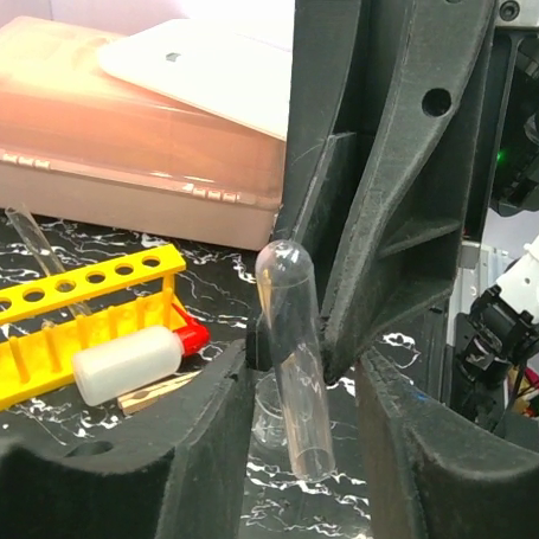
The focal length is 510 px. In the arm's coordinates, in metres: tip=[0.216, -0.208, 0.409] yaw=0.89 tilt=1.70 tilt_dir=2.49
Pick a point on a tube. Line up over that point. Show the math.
Tube: at (287, 284)
Where the gripper would land: (302, 350)
Gap right in the picture ≈ -0.010 m
Gap up in the picture ≈ -0.017 m, ignoring height (the point only appears above the landing spot because of the viewpoint)
Picture right, in the arm's axes = (cos(yaw), sin(yaw)) = (cos(0.89), sin(0.89)) = (0.629, 0.777)
Picture up, in the arm's axes = (-sin(yaw), cos(yaw)) = (-0.777, 0.629)
Move = gap right × picture right + gap up × picture up = -0.010 × (0.629, 0.777) + (-0.017) × (-0.777, 0.629) = (0.007, -0.018) m
Goal = tip + move = (0.216, -0.208) + (0.007, -0.018) = (0.223, -0.226) m
Distance to move = √(0.007² + (-0.018)²) = 0.019 m
Already lined up (within 0.02 m)? 0.019 < 0.02, so yes
